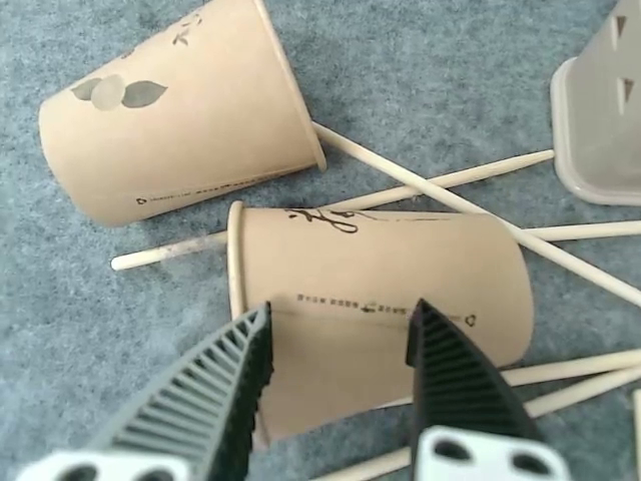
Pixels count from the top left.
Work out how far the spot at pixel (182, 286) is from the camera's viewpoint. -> 18.1 centimetres
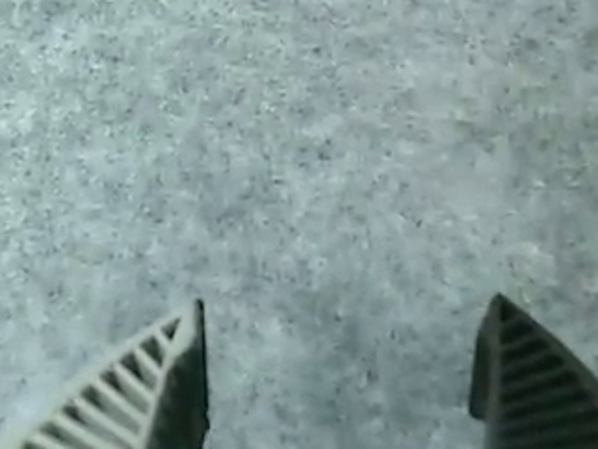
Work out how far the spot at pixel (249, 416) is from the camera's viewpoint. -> 17.0 centimetres
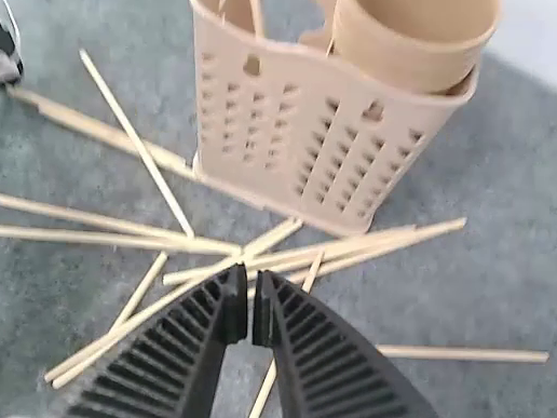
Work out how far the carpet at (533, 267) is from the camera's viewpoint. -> 38.4 centimetres
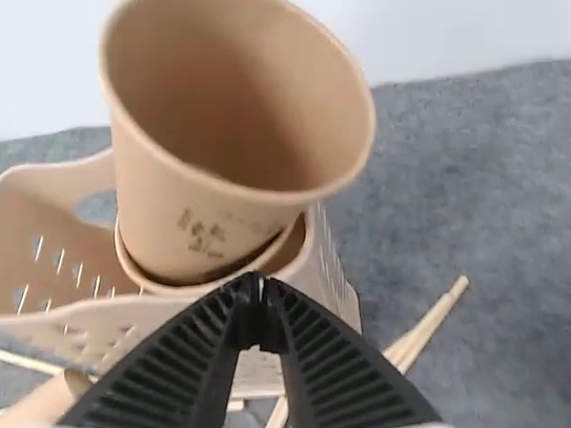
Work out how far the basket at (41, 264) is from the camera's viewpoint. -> 24.6 centimetres
